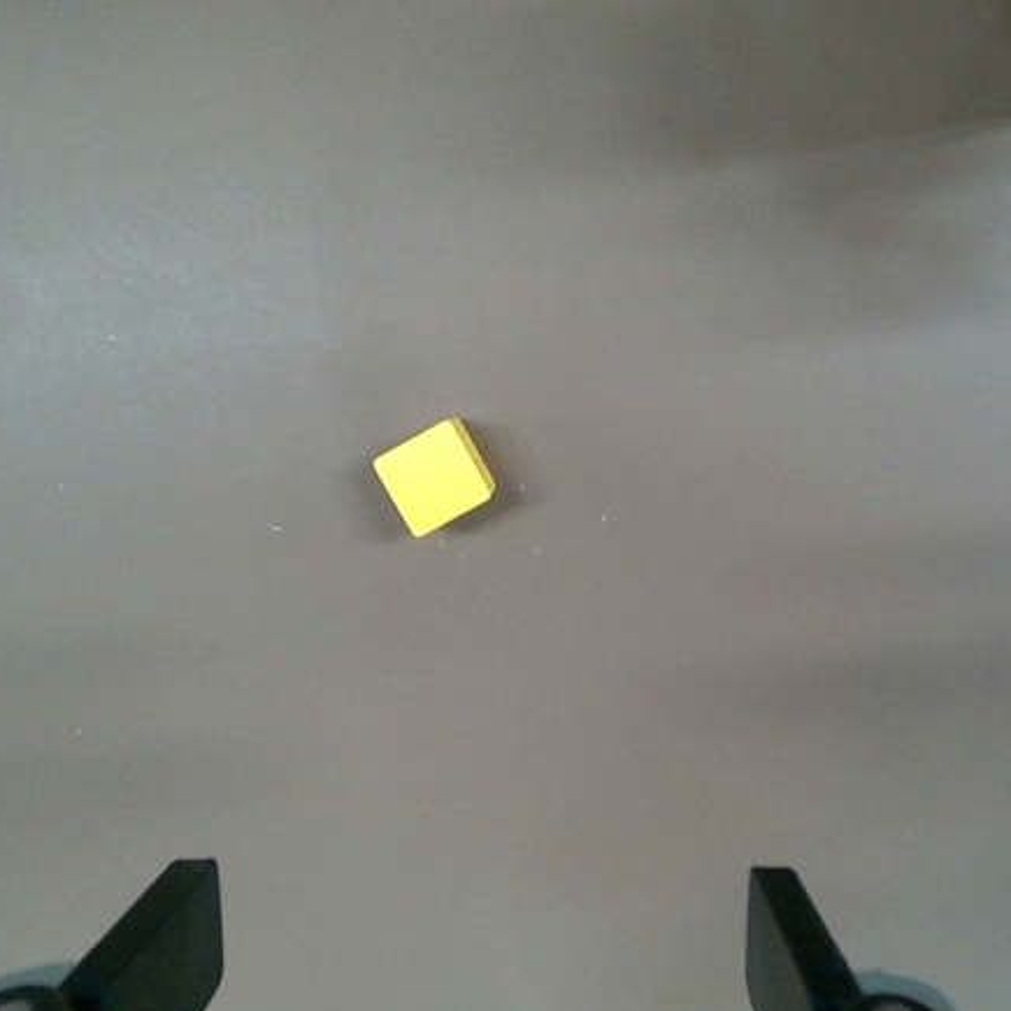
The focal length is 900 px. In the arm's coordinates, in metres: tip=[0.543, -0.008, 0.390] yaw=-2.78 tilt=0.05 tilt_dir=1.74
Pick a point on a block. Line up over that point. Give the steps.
Block: pixel (435, 475)
Spot straight below the gripper: (534, 551)
Gap right in the image: about -0.053 m
Gap up in the image: about 0.049 m
Image right, in the arm's axes = (cos(yaw), sin(yaw)) = (cos(-2.78), sin(-2.78)) = (-0.935, -0.354)
Image up, in the arm's axes = (-sin(yaw), cos(yaw)) = (0.354, -0.935)
Move = gap right * image right + gap up * image up = -0.053 * (-0.935, -0.354) + 0.049 * (0.354, -0.935) = (0.067, -0.027) m
Goal = tip + move = (0.543, -0.008) + (0.067, -0.027) = (0.610, -0.035) m
Distance to move = sqrt(0.067^2 + (-0.027)^2) = 0.072 m
Lined up already (within 0.02 m)? 0.072 >= 0.02, so no
